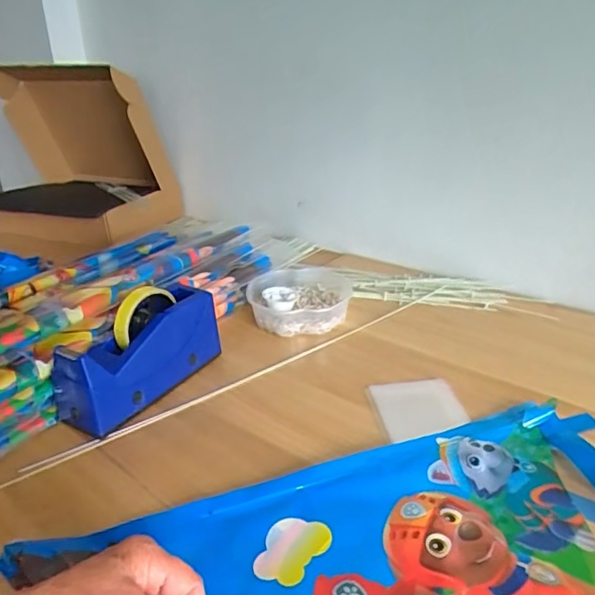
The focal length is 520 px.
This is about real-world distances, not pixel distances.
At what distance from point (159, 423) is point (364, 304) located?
37.1 centimetres

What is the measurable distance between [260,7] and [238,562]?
51.5 centimetres

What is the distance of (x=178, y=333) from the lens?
633 mm

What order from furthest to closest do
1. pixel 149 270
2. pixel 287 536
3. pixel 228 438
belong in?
1. pixel 149 270
2. pixel 228 438
3. pixel 287 536

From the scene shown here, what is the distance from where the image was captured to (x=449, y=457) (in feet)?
1.672

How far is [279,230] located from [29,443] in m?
0.896

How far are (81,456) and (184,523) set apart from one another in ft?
0.527

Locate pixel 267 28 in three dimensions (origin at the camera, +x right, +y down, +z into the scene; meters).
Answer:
(-0.033, -0.304, 0.590)

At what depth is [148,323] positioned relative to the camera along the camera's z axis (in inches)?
23.66

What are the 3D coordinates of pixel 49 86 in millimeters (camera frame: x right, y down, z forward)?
(-645, -547, 1357)

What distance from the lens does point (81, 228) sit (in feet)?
3.908

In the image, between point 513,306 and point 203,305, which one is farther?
point 513,306

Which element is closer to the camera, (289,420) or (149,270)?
(289,420)

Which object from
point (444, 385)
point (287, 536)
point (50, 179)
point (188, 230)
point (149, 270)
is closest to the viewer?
point (287, 536)

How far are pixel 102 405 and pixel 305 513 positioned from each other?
25.3 cm

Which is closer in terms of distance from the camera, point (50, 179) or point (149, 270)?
point (149, 270)

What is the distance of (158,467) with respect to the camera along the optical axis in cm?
54.8

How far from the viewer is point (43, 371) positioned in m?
0.573

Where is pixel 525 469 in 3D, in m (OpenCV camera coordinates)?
(0.216, 0.163, 0.495)

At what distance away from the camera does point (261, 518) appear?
0.455m

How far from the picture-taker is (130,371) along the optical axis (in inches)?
22.94

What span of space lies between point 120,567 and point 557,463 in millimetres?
405

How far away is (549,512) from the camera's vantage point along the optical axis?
0.453 metres
